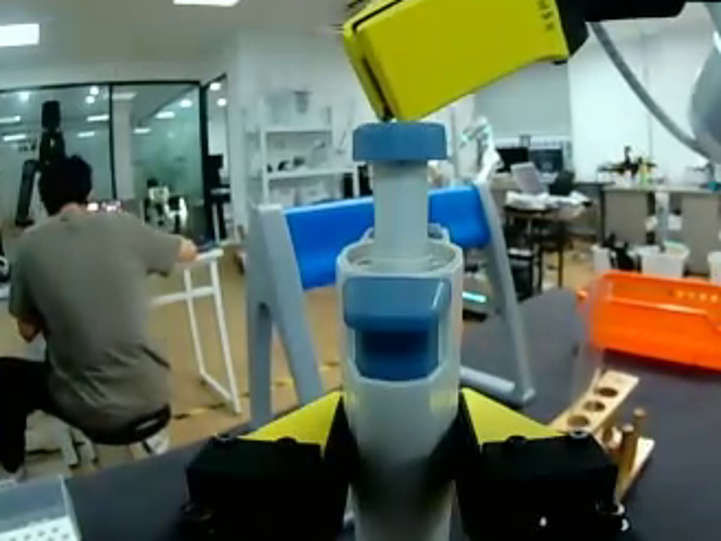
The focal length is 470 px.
Looking through the camera, pixel (25, 106) is about 4.29 m away.
From the viewpoint of this photo, pixel (104, 393) is 1.16 m away.
From the viewpoint of this photo, pixel (77, 132) is 4.76 m away.
The real-world distance between pixel (332, 104) and pixel (25, 106) is approximately 3.86 m.
The camera sees pixel (220, 16) at a depth of 3.90 m.
The scene depth at pixel (332, 104) is 5.15 m.
The camera sees pixel (27, 318) at a depth of 1.20 m.
